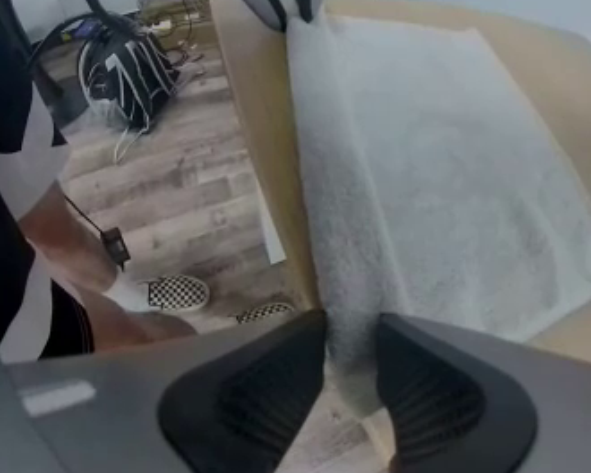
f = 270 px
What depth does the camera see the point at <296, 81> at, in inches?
6.3 in
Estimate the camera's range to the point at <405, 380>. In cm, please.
8.5 cm
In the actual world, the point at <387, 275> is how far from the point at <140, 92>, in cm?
115.5 cm
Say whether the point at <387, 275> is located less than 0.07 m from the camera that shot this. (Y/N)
N
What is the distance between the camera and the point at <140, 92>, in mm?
907 mm
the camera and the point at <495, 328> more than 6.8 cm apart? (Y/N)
Y
